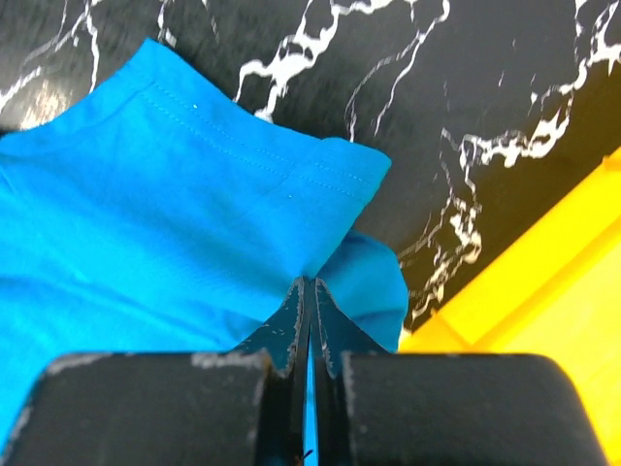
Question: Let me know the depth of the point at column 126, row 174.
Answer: That's 148 mm.

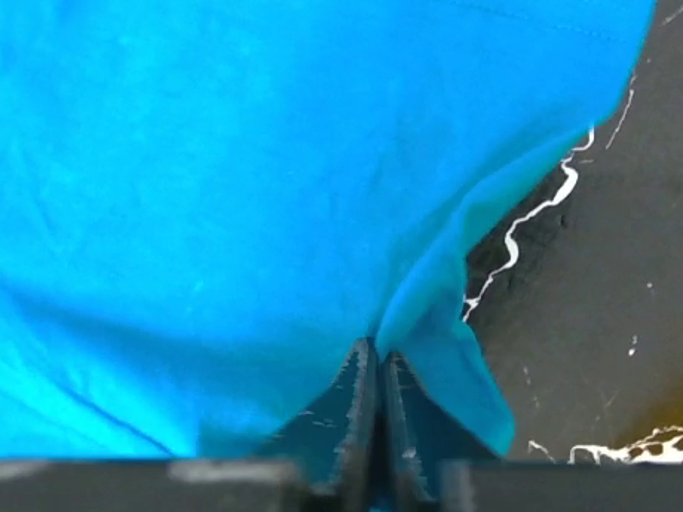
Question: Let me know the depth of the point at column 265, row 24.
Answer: That's 140 mm.

